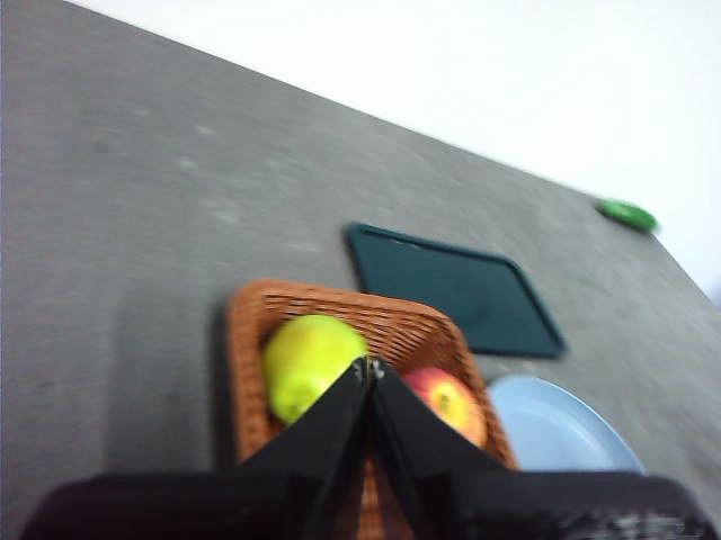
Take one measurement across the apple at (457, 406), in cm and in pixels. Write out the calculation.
Physical span: about 6.0 cm
Opposite edges: (418, 371), (485, 431)
Apparent span = sqrt((485 - 418)^2 + (431 - 371)^2) = 90 px
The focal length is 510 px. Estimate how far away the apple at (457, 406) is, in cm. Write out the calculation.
Distance from the camera = focal length * physical span / apparent span = 510 * 6.0 / 90 = 34.0 cm
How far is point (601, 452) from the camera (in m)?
0.509
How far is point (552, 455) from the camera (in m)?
0.474
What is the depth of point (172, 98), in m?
0.587
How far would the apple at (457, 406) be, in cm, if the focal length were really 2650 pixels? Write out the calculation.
Distance from the camera = focal length * physical span / apparent span = 2650 * 6.0 / 90 = 176.7 cm
